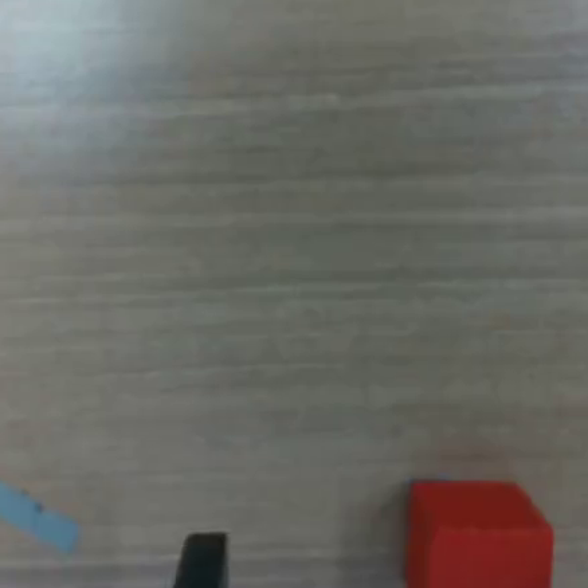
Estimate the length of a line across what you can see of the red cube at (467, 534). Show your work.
Actual size ~ 3.1 cm
Edges: (410, 534), (552, 534)
Size in the image = 552 - 410 = 142 px
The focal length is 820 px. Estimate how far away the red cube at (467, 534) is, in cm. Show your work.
Depth = focal length * actual size / size in the image = 820 * 3.1 / 142 = 17.9 cm
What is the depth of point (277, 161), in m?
0.180
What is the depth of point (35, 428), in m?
0.189
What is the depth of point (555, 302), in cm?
18.3
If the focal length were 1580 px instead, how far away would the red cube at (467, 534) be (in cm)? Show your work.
Depth = focal length * actual size / size in the image = 1580 * 3.1 / 142 = 34.5 cm
